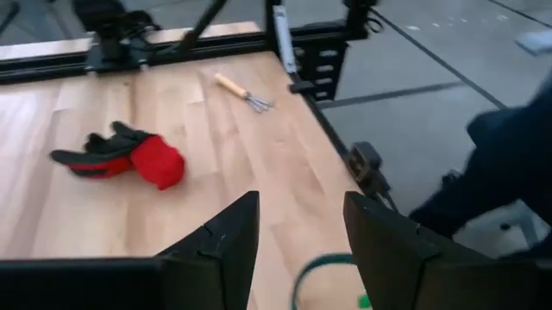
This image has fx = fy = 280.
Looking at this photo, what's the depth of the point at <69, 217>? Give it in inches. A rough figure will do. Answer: about 15 in
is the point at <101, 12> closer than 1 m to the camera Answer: yes
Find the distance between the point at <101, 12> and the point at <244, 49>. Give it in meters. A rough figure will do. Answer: about 0.31 m
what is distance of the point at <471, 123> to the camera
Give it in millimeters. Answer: about 1044 mm
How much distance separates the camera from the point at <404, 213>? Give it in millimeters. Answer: about 1397 mm
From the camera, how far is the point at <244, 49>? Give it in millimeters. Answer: about 700 mm
